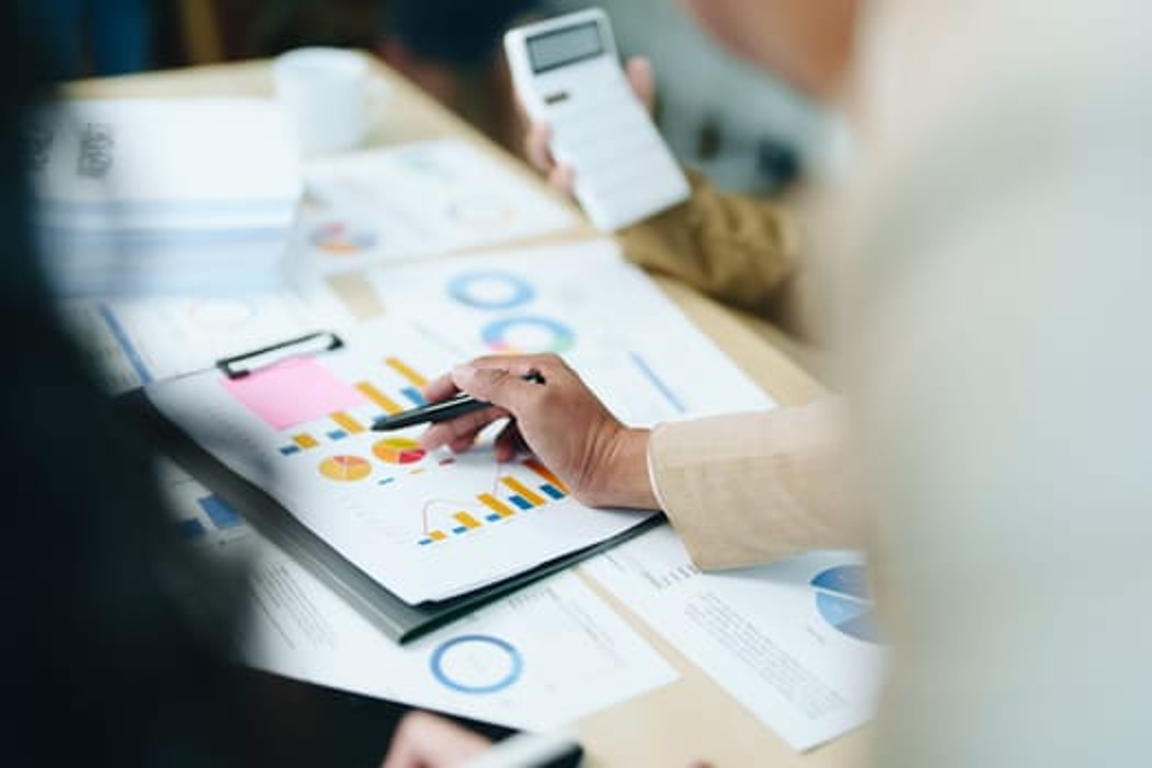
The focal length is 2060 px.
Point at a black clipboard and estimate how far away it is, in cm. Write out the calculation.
Position in the image: (306, 538)
Edges: (117, 398), (490, 600)
Size in pixels = sqrt((490 - 117)**2 + (600 - 398)**2) = 424 px
Actual size ~ 24.3 cm
Distance from the camera = focal length * actual size / size in pixels = 2060 * 24.3 / 424 = 118.1 cm
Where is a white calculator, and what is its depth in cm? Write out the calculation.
Position in the image: (593, 117)
Edges: (538, 23), (648, 216)
Size in pixels = sqrt((648 - 538)**2 + (216 - 23)**2) = 222 px
Actual size ~ 16.7 cm
Distance from the camera = focal length * actual size / size in pixels = 2060 * 16.7 / 222 = 155.0 cm
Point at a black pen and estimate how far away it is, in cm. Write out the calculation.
Position in the image: (439, 409)
Edges: (374, 428), (543, 380)
Size in pixels = sqrt((543 - 374)**2 + (428 - 380)**2) = 176 px
Actual size ~ 10.9 cm
Distance from the camera = focal length * actual size / size in pixels = 2060 * 10.9 / 176 = 127.6 cm
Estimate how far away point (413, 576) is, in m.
1.174
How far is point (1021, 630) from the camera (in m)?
0.789
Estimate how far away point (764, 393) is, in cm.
139.9
